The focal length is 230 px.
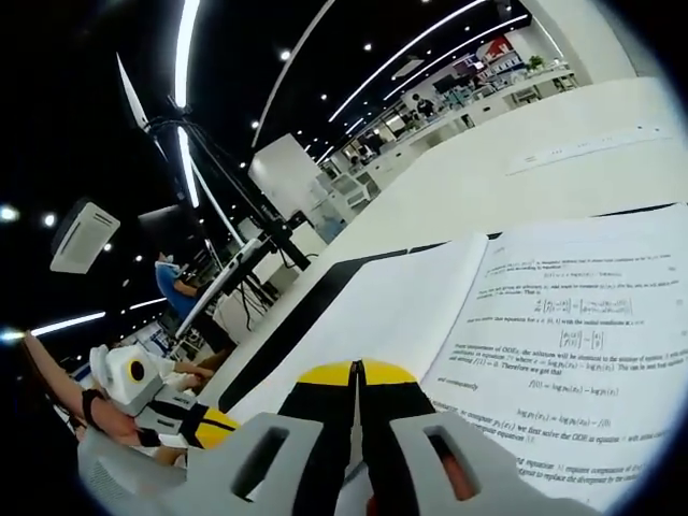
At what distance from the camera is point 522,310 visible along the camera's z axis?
3.62 inches

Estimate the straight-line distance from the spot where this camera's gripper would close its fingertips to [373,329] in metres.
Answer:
0.06

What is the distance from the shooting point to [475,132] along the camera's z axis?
0.57 m

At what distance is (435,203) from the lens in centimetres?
31.9

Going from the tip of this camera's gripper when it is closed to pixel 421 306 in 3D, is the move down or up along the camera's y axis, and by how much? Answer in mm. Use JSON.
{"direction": "up", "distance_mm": 30}

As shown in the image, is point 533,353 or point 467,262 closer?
point 533,353

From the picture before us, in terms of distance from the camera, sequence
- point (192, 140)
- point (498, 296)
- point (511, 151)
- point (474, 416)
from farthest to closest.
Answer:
point (192, 140) → point (511, 151) → point (498, 296) → point (474, 416)

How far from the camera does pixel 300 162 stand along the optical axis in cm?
423.0

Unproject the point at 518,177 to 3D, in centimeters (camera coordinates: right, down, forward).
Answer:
(19.6, -10.1, 20.3)

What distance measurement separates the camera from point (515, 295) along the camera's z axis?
0.336 ft

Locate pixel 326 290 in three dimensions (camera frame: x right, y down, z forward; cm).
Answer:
(-4.0, 4.1, 33.6)

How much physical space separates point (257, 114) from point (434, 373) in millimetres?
4320

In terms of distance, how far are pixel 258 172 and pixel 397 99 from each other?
12.419 feet

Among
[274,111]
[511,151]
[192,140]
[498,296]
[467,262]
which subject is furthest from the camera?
[274,111]

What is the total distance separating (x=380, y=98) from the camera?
4.47m

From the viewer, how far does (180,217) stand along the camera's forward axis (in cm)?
127.4

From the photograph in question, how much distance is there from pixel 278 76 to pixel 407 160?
2.30 m

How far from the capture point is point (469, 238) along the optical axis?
18.0cm

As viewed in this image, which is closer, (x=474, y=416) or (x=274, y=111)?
(x=474, y=416)

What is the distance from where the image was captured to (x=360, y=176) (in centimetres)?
302.9

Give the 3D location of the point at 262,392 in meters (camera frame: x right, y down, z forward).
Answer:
(-0.099, 0.143, 0.206)

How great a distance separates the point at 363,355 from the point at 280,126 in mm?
5034

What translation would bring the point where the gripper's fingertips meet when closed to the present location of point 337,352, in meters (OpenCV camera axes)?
(-0.018, 0.015, 0.061)

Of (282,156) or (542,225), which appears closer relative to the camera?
(542,225)

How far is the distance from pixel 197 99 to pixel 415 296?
343.9 centimetres

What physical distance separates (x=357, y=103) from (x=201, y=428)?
5947 mm

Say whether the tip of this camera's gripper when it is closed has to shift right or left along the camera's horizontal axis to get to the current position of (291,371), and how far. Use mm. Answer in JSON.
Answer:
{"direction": "left", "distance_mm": 67}
